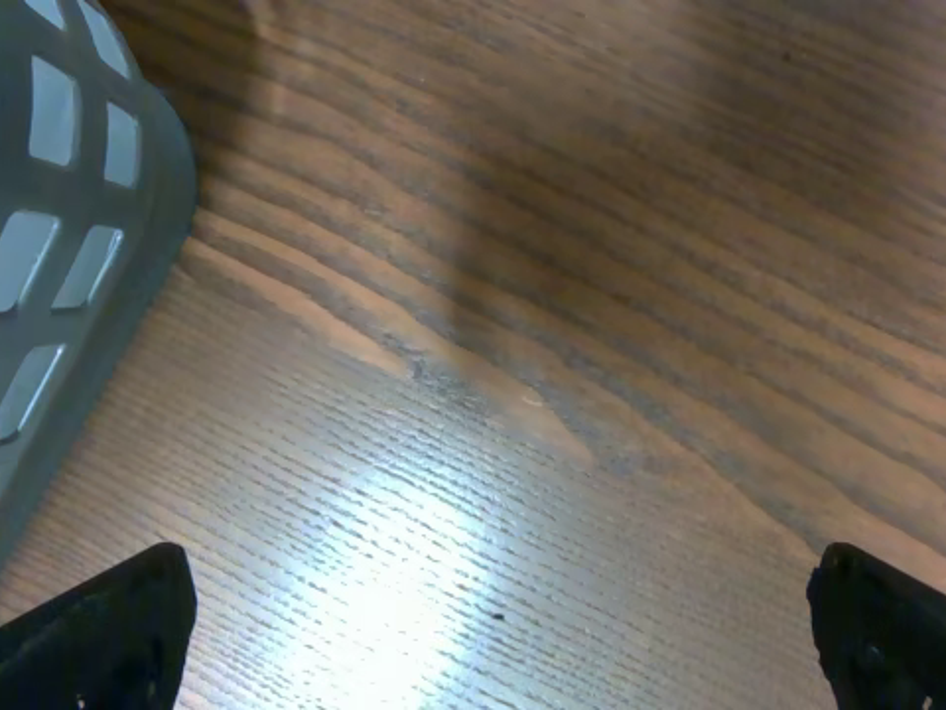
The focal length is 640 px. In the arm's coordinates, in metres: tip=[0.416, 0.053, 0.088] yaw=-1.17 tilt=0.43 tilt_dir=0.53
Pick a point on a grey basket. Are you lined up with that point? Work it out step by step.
Grey basket: pixel (28, 194)
Where the gripper would land: (513, 458)
Offset right in the picture ≈ -0.090 m
Offset up in the picture ≈ 0.063 m
Picture right, in the arm's axes = (cos(yaw), sin(yaw)) = (cos(-1.17), sin(-1.17)) = (0.390, -0.921)
Picture up, in the arm's axes = (-sin(yaw), cos(yaw)) = (0.921, 0.390)
Move = offset right × picture right + offset up × picture up = -0.090 × (0.390, -0.921) + 0.063 × (0.921, 0.390) = (0.023, 0.107) m
Target = tip + move = (0.416, 0.053) + (0.023, 0.107) = (0.439, 0.160) m
Length of the move = √(0.023² + 0.107²) = 0.109 m
Lined up (within 0.02 m)? 0.109 ≥ 0.02, so no
